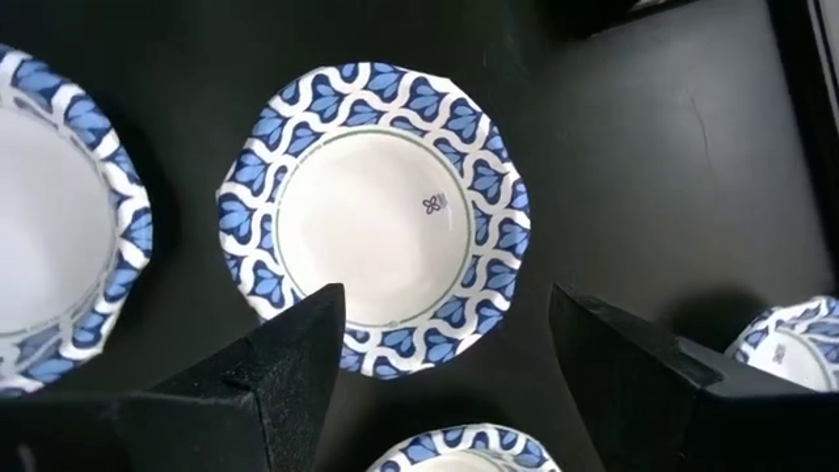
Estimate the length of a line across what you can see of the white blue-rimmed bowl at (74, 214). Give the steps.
Physical size ≈ 14.2 cm
Edge pixels: (76, 85), (76, 365)
Size in pixels = 365 − 85 = 280 px
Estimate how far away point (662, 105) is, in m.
0.349
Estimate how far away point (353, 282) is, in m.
0.286
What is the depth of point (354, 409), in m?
0.294
